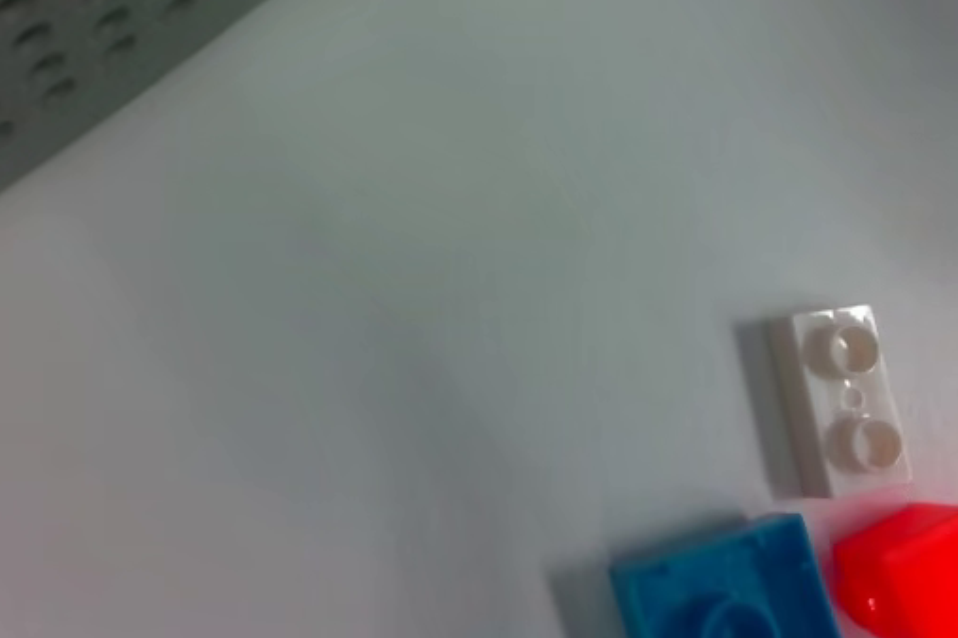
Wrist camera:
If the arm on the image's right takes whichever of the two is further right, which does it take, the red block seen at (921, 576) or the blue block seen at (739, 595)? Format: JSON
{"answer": "the red block"}
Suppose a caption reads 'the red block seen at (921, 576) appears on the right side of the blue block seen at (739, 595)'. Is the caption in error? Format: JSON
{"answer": "no"}
